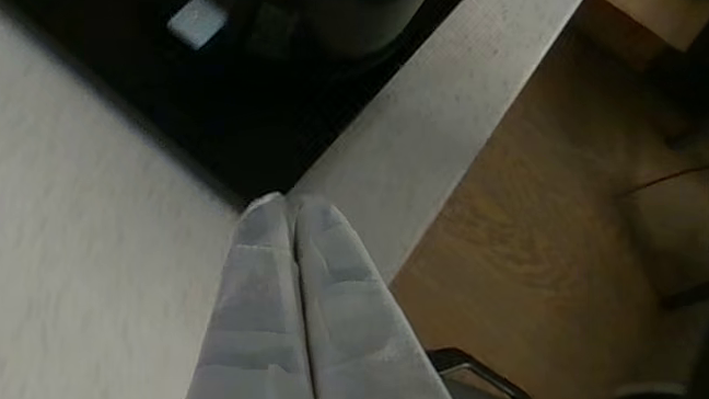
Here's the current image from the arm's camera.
Operator: Need to know the nearer one: pixel (x=383, y=155) or pixel (x=663, y=321).
[A] pixel (x=383, y=155)
[B] pixel (x=663, y=321)
Robot: A
Operator: What is the depth value of pixel (x=128, y=209)?
[A] 61 centimeters
[B] 110 centimeters
[C] 34 centimeters
[D] 19 centimeters
Robot: C
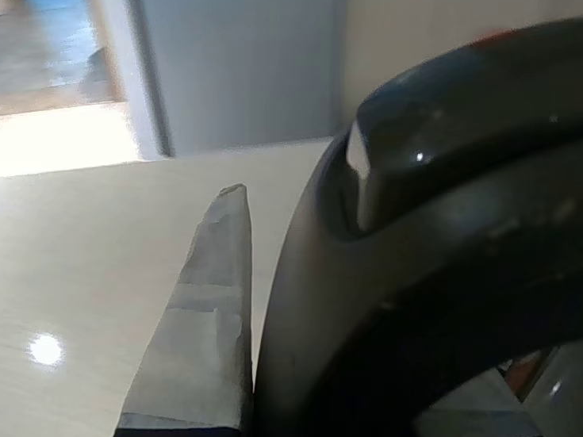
Operator: Need to know the nearer one: pixel (x=19, y=280) or pixel (x=28, y=15).
[A] pixel (x=19, y=280)
[B] pixel (x=28, y=15)
Robot: A
Operator: What is the depth value of pixel (x=59, y=289)?
[A] 73 centimeters
[B] 44 centimeters
Robot: B
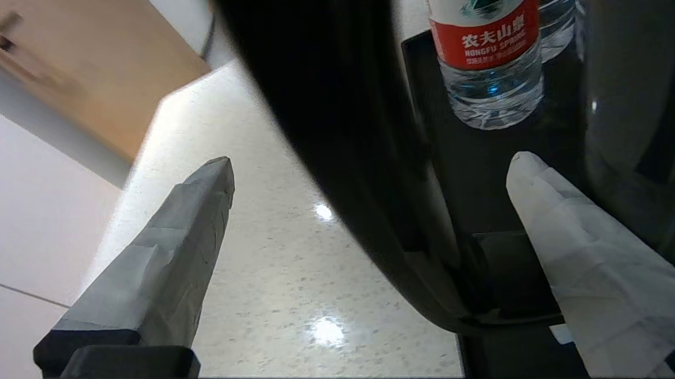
Operator: Need to know the nearer one: pixel (x=576, y=96) or pixel (x=64, y=236).
[A] pixel (x=64, y=236)
[B] pixel (x=576, y=96)
Robot: B
Operator: What is the depth value of pixel (x=436, y=94)?
[A] 33 centimeters
[B] 61 centimeters
Robot: A
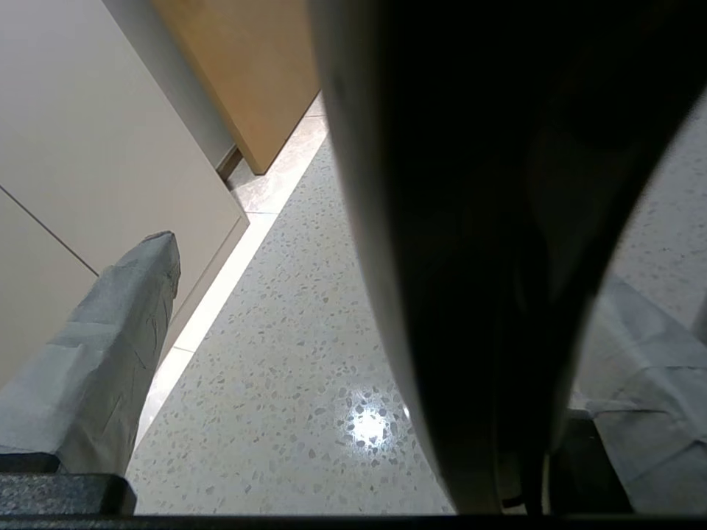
Operator: Need to know the nearer one: pixel (x=268, y=94) or pixel (x=68, y=239).
[A] pixel (x=268, y=94)
[B] pixel (x=68, y=239)
Robot: B
Operator: What is the depth value of pixel (x=107, y=72)?
[A] 105 centimeters
[B] 350 centimeters
[C] 637 centimeters
[D] 192 centimeters
Robot: A
